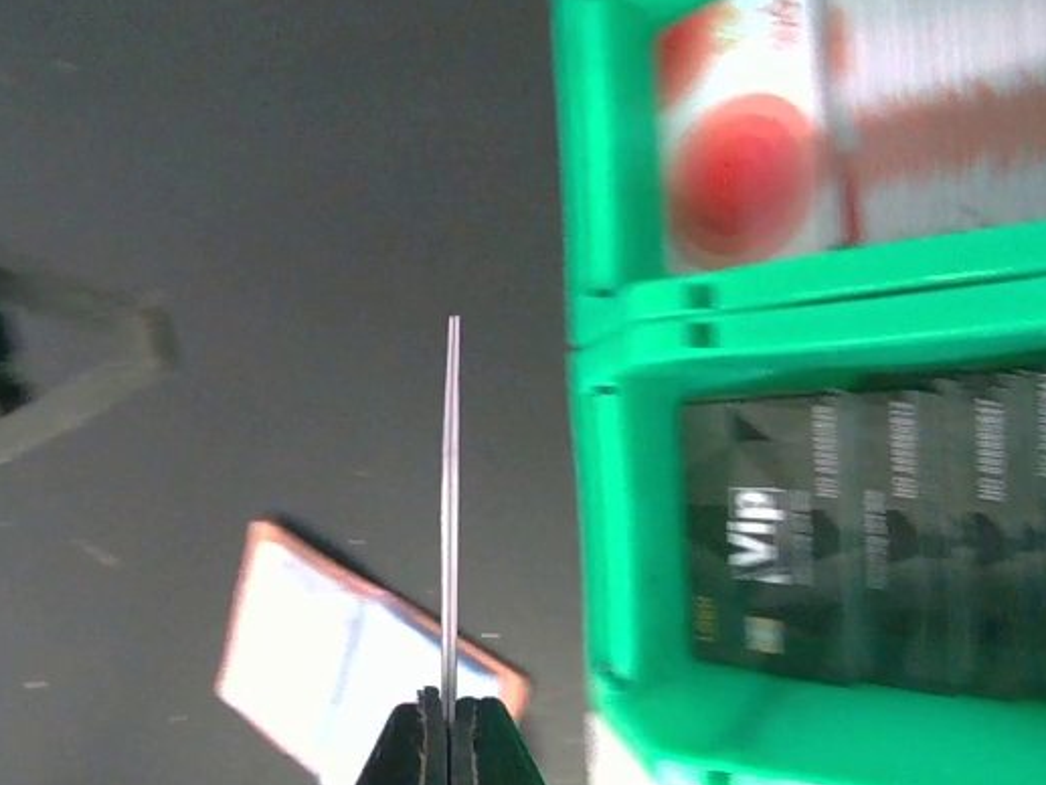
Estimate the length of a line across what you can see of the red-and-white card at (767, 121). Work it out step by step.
True size ≈ 5.2 cm
Edge pixels: (657, 129), (827, 117)
Size in pixels = √((827 - 657)² + (129 - 117)²) = 170 px
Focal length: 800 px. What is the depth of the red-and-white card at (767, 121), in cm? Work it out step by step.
Distance from the camera = focal length × true size / size in pixels = 800 × 5.2 / 170 = 24.5 cm
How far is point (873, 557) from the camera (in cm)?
23.0
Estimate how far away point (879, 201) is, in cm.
21.8
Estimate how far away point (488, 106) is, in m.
0.312
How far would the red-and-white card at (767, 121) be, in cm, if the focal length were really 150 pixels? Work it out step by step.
Distance from the camera = focal length × true size / size in pixels = 150 × 5.2 / 170 = 4.6 cm
